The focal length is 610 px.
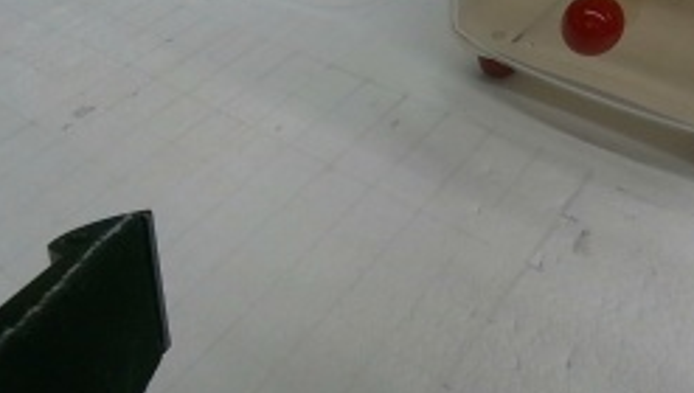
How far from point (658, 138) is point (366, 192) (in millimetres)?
105

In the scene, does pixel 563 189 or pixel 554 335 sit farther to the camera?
pixel 563 189

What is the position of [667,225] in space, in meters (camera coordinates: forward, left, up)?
(0.182, -0.099, -0.009)

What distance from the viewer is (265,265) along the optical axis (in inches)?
7.38

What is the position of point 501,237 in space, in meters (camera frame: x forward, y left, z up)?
(0.186, -0.048, -0.013)

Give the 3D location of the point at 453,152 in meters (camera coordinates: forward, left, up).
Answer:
(0.214, -0.038, 0.015)

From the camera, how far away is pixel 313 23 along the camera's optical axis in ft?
0.93

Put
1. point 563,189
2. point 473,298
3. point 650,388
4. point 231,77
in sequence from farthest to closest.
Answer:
point 231,77 → point 563,189 → point 473,298 → point 650,388

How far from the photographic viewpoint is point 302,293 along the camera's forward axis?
0.18 metres

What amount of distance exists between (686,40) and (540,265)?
7.7 centimetres

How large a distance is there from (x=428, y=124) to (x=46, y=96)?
0.523ft

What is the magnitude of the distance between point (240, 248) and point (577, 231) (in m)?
0.10

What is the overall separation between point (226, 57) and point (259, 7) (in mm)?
42

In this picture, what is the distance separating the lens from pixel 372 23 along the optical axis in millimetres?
278

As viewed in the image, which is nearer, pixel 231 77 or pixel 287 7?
pixel 231 77

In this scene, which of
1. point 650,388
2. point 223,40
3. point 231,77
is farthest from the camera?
point 223,40

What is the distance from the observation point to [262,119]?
0.24 meters

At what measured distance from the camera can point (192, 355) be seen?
0.17 meters

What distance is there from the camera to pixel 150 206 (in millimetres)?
211

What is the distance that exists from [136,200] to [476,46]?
13.2 centimetres

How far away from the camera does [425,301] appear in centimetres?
17.2

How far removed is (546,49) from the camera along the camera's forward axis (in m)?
0.20

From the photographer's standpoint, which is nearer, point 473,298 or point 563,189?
point 473,298
